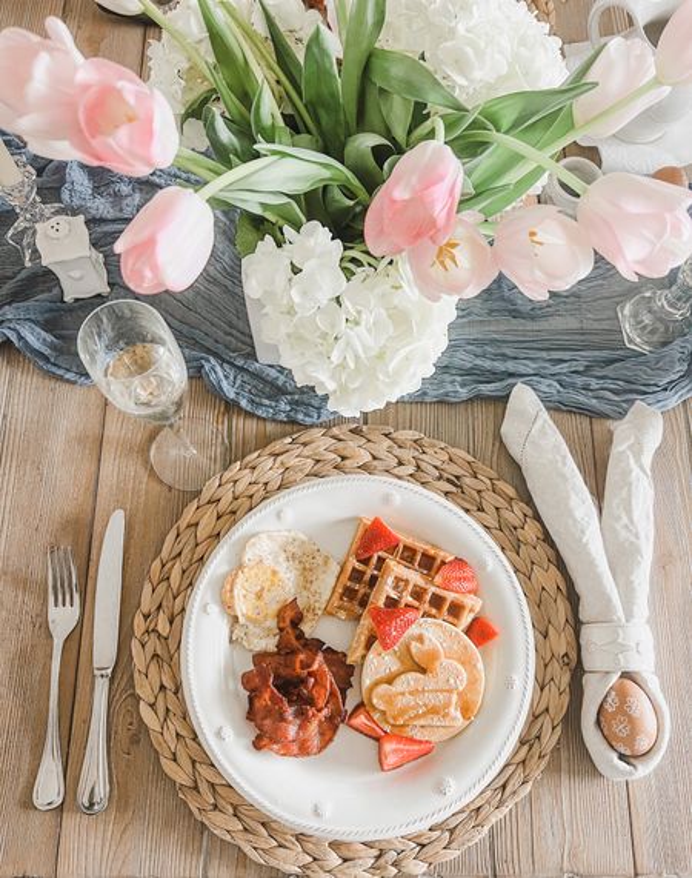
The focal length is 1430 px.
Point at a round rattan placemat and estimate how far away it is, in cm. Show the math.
Location: (200, 546)
Opposite edges: (237, 844), (452, 448)
Apparent size = sqrt((452 - 237)^2 + (844 - 448)^2) = 451 px
Actual size ≈ 35.4 cm
Distance from the camera = focal length * actual size / apparent size = 1430 * 35.4 / 451 = 112.2 cm
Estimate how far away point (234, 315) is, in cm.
124.5
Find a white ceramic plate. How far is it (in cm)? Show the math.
Location: (354, 755)
Opposite edges: (345, 838), (375, 478)
Apparent size = sqrt((375 - 345)^2 + (838 - 478)^2) = 361 px
Actual size ≈ 27.3 cm
Distance from the camera = focal length * actual size / apparent size = 1430 * 27.3 / 361 = 108.1 cm
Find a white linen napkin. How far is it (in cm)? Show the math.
Location: (600, 557)
Opposite edges: (529, 388), (640, 775)
Apparent size = sqrt((640 - 529)^2 + (775 - 388)^2) = 403 px
Actual size ≈ 32.2 cm
Distance from the camera = focal length * actual size / apparent size = 1430 * 32.2 / 403 = 114.3 cm
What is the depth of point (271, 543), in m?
1.113
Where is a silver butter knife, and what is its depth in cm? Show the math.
Location: (102, 666)
Opposite edges: (89, 811), (117, 509)
Apparent size = sqrt((117 - 89)^2 + (811 - 509)^2) = 303 px
Actual size ≈ 23.6 cm
Distance from the camera = focal length * actual size / apparent size = 1430 * 23.6 / 303 = 111.4 cm
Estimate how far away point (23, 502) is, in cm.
118.1
